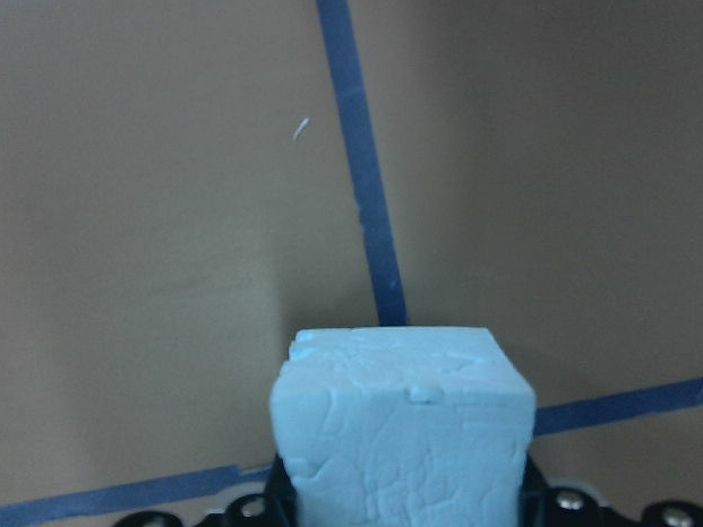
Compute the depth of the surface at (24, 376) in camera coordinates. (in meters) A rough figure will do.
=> 0.19 meters
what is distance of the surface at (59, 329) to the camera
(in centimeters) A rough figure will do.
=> 18 centimeters
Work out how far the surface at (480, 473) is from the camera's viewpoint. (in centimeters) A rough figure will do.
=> 12 centimeters
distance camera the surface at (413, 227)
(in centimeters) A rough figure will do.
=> 17 centimeters
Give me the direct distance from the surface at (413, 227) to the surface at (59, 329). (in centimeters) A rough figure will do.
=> 13 centimeters
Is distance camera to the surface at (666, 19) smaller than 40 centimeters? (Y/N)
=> Y
